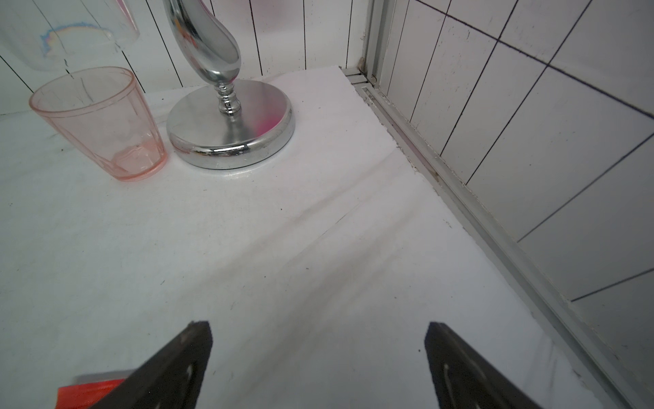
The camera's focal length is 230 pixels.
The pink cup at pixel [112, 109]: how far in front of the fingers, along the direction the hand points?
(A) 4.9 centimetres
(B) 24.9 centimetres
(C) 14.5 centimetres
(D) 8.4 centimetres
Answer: (C) 14.5 centimetres
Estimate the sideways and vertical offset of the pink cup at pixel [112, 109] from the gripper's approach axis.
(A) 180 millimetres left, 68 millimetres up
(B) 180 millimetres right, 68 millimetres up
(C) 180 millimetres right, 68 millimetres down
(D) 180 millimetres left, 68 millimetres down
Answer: (A) 180 millimetres left, 68 millimetres up
